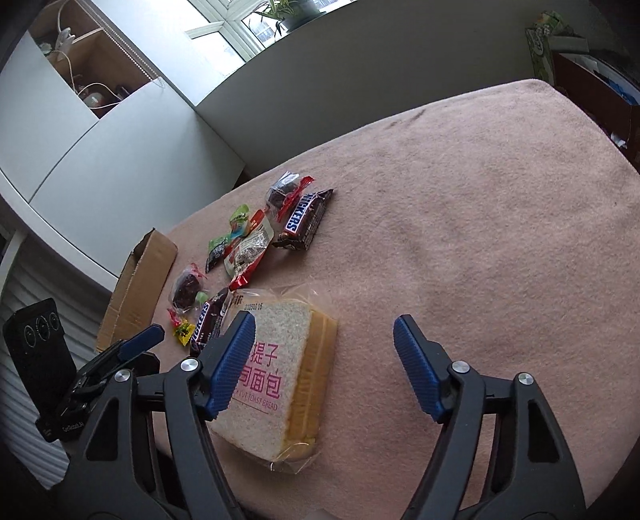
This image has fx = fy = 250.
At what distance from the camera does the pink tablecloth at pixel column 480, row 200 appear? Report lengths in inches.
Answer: The camera is 5.9 inches from the pink tablecloth at pixel column 480, row 200.
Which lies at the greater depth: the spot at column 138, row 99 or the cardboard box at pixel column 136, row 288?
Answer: That's the spot at column 138, row 99.
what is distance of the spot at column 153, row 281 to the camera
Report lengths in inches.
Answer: 14.1 inches.
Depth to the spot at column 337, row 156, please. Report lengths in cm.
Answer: Its depth is about 28.4 centimeters.
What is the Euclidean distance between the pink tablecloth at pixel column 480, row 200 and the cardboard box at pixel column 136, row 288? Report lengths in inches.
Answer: Approximately 18.4 inches.
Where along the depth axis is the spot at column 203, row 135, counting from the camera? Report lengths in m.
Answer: Roughly 0.742 meters from the viewpoint.
